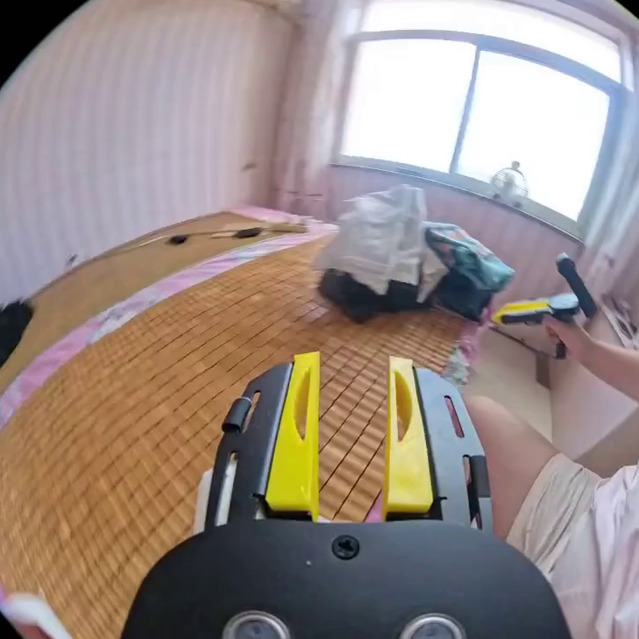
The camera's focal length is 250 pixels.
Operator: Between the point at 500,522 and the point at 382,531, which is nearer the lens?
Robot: the point at 382,531
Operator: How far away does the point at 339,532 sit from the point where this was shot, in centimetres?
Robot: 4.2 centimeters
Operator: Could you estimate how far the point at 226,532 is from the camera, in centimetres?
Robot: 4.3 centimeters
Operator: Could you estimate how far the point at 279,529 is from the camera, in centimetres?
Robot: 4.4 centimeters
